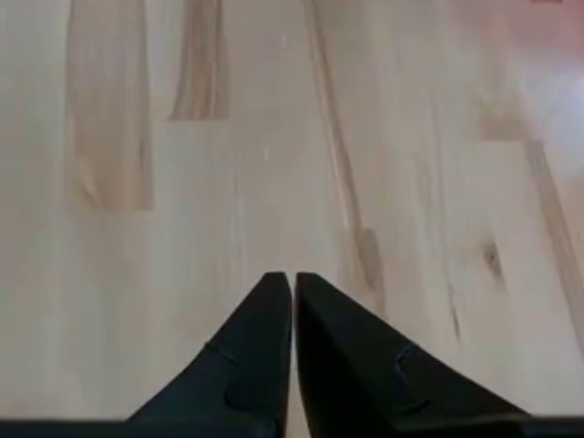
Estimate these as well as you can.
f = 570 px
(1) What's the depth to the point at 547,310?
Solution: ~30.4 cm
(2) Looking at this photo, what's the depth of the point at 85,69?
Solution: ~29.5 cm
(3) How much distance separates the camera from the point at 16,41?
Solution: ~29.2 cm
